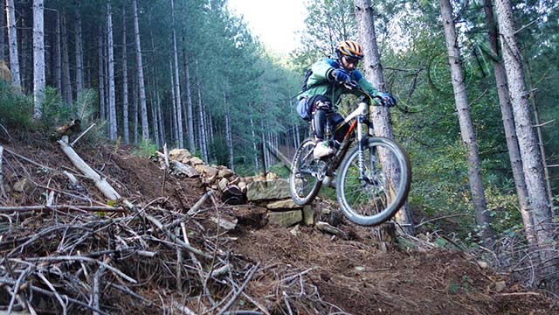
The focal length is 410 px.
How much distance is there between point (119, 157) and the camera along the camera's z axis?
724cm

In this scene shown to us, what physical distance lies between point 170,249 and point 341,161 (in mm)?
1811

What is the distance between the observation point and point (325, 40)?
1722 centimetres

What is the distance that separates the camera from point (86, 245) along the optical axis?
3.46m

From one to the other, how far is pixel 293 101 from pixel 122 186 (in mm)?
36245

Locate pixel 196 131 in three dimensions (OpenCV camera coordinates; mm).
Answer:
(-5945, -1836, 28906)

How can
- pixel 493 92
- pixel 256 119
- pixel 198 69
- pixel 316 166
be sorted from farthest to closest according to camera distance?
pixel 256 119, pixel 198 69, pixel 493 92, pixel 316 166

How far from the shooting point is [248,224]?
19.7ft

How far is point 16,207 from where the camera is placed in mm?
3447

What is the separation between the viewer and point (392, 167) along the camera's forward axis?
509 centimetres

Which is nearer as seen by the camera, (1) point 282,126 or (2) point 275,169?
(2) point 275,169

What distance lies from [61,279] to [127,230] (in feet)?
2.39

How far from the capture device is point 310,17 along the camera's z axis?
17203mm

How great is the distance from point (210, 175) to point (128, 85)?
19.9m

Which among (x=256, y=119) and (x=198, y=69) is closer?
(x=198, y=69)

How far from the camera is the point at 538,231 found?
5.93 meters

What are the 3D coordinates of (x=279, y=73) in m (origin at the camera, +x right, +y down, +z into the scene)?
(-0.05, -10.15, 49.38)

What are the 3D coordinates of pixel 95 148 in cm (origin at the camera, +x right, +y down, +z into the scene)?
(-311, -16, 687)

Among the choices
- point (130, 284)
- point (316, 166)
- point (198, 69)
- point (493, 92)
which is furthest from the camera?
point (198, 69)

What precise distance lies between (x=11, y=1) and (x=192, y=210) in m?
9.05

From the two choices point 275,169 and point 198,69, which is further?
point 198,69

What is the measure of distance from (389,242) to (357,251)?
464 mm

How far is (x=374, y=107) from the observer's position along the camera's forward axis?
628cm
